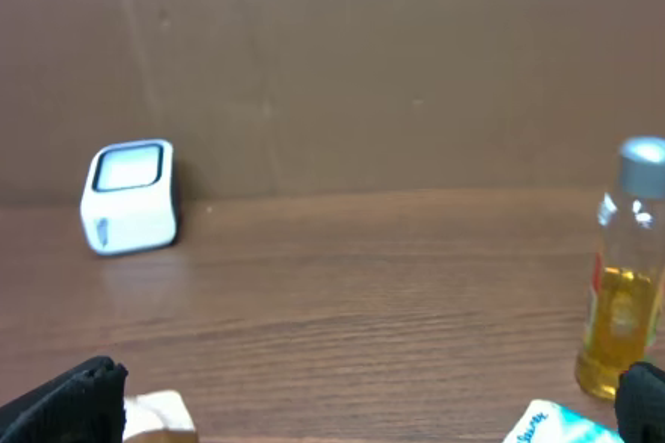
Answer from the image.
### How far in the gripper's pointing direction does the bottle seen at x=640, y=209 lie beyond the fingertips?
0.171 m

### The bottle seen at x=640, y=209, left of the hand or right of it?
right

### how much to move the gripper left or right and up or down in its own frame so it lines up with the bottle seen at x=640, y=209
0.140 m right, 0.042 m down

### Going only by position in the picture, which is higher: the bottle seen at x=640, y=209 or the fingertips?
the bottle seen at x=640, y=209

